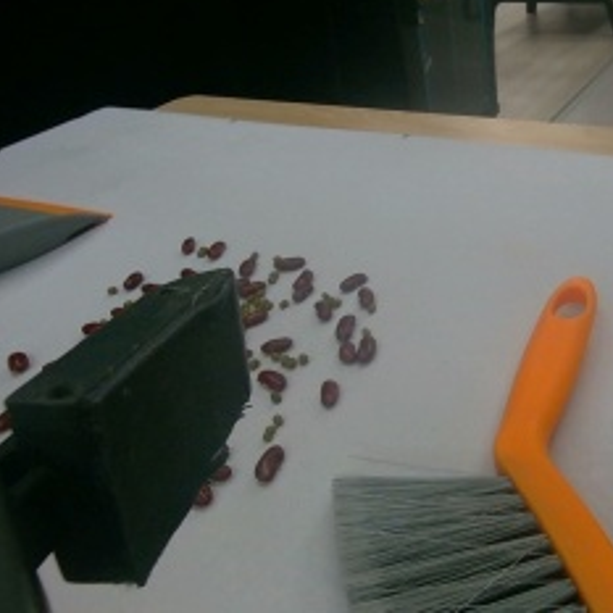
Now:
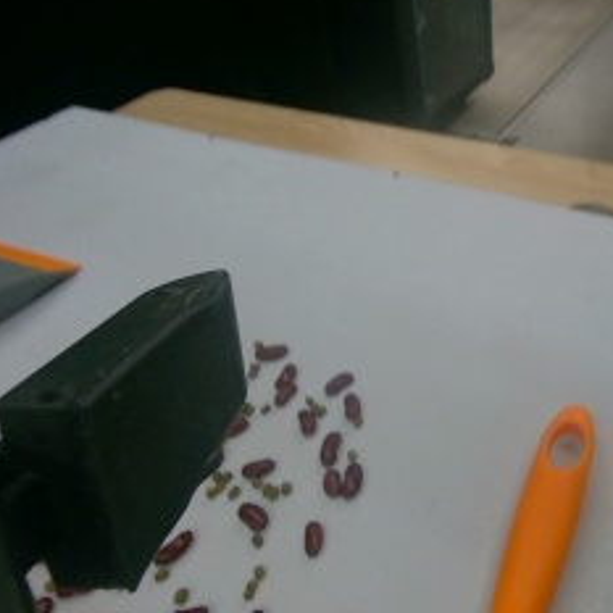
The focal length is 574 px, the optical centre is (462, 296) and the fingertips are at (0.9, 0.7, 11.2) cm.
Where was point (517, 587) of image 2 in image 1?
[525, 407]
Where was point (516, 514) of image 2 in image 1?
[523, 357]
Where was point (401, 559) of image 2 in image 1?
[413, 405]
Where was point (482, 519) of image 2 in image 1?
[491, 372]
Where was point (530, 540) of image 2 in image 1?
[536, 371]
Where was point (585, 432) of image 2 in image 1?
[588, 295]
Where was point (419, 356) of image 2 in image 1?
[428, 259]
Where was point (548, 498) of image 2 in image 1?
[553, 339]
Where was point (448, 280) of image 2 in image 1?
[455, 205]
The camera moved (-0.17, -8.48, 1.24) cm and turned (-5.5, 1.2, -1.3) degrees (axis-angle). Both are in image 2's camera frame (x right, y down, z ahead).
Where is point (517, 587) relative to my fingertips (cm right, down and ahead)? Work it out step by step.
Match in image 1: (525, 407)
Lens distortion: small
Without the rotation = (525, 407) rotated by (5.5, -1.2, 1.3) degrees = (510, 352)
Parallax in y = 352 - 587 = -235 px
Pixels from centre = 352 - 296 = 56 px
Depth = (focal length · move down - pixels from centre · move ahead) / parallax = (574 · (-8.48) - 56 · 1.24) / (-235) = (-4867.52 - 69.44) / (-235) = -4936.96 / (-235) = 21.0 cm
Right of the camera = (x - centre x) · depth / focal length = (517 - 462) · 21.0 / 574 = 2.0 cm
Down from the camera = (y - centre y) · depth / focal length = (587 - 296) · 21.0 / 574 = 10.6 cm
From the fingertips = (right, down, depth) - fingertips = (2.0, 10.6, 21.0) - (0.9, 0.7, 11.2) = (1.1, 9.9, 9.8) cm
Between the fingers? no
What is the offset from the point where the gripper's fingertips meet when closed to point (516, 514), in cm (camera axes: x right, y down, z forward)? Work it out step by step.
Match in image 1: (523, 357)
Lens distortion: small
Without the rotation = (523, 357) rotated by (5.5, -1.2, 1.3) degrees = (510, 303)
Parallax in y = 303 - 514 = -211 px
Pixels from centre = 303 - 296 = 7 px
Depth = (focal length · move down - pixels from centre · move ahead) / parallax = (574 · (-8.48) - 7 · 1.24) / (-211) = (-4867.52 - 8.68) / (-211) = -4876.2 / (-211) = 23.1 cm
Right of the camera = (x - centre x) · depth / focal length = (516 - 462) · 23.1 / 574 = 2.2 cm
Down from the camera = (y - centre y) · depth / focal length = (514 - 296) · 23.1 / 574 = 8.8 cm
From the fingertips = (right, down, depth) - fingertips = (2.2, 8.8, 23.1) - (0.9, 0.7, 11.2) = (1.3, 8.1, 11.9) cm
Between the fingers? no
